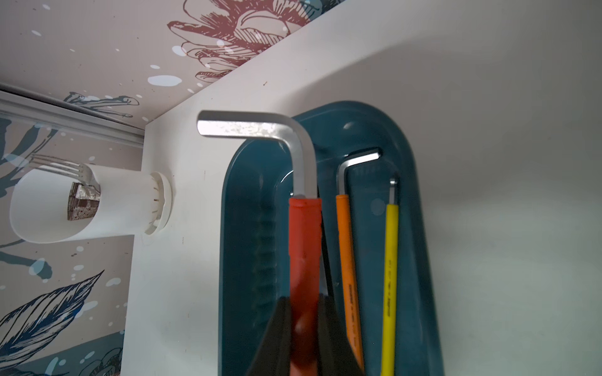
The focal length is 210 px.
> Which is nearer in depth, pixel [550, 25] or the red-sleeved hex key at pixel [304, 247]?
the red-sleeved hex key at pixel [304, 247]
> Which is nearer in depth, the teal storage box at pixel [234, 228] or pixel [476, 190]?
pixel [476, 190]
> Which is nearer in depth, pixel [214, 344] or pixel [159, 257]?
pixel [214, 344]
